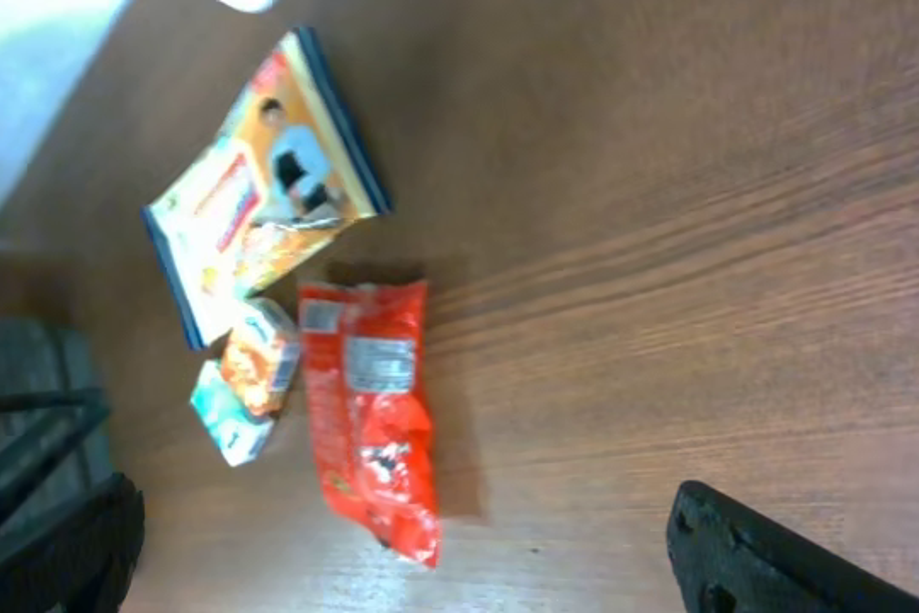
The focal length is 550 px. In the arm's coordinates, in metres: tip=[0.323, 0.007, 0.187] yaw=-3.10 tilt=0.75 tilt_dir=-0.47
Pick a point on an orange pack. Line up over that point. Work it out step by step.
Orange pack: pixel (361, 320)
Spot straight below the gripper: (684, 355)
Gap right in the picture ≈ -0.168 m
Gap up in the picture ≈ 0.006 m
Picture right, in the arm's axes = (cos(yaw), sin(yaw)) = (cos(-3.10), sin(-3.10)) = (-0.999, -0.042)
Picture up, in the arm's axes = (-sin(yaw), cos(yaw)) = (0.042, -0.999)
Move = gap right · picture right + gap up · picture up = -0.168 · (-0.999, -0.042) + 0.006 · (0.042, -0.999) = (0.168, 0.001) m
New position = tip + move = (0.323, 0.007) + (0.168, 0.001) = (0.491, 0.008) m
Length of the move = √(0.168² + 0.001²) = 0.168 m
Already lined up (within 0.02 m)? 0.168 ≥ 0.02, so no
